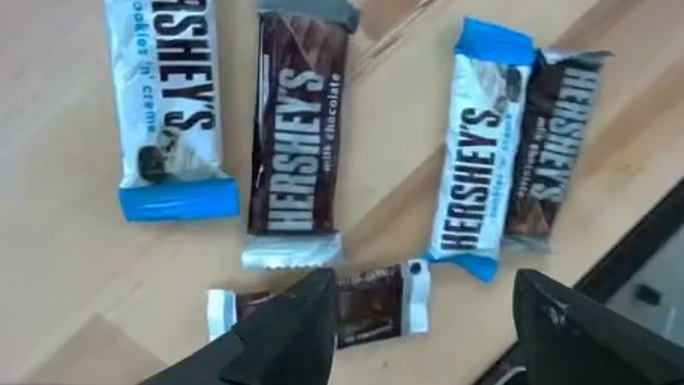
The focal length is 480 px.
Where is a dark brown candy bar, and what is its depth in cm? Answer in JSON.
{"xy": [567, 72], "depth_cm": 18.6}
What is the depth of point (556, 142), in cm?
19.3
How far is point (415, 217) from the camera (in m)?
0.182
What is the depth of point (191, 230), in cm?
15.6
